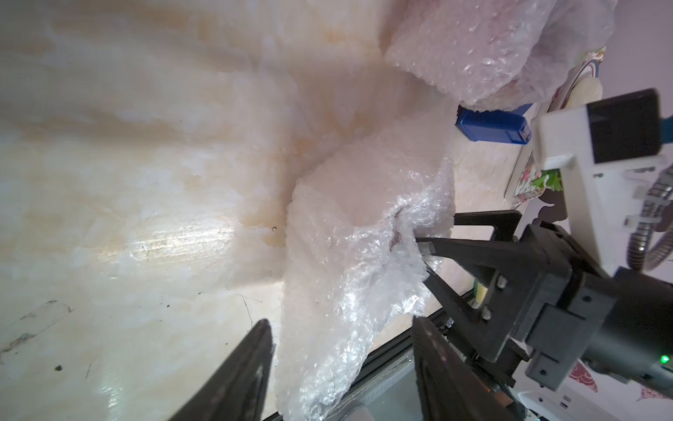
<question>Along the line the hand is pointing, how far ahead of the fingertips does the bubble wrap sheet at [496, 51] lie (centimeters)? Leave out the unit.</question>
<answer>8.3</answer>
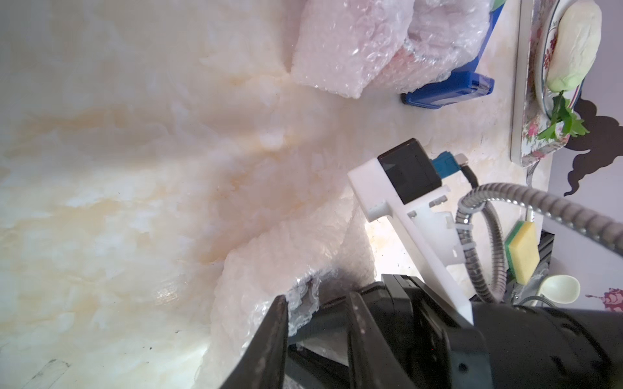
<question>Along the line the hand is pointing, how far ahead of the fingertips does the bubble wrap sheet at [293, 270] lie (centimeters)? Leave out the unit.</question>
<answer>3.5</answer>
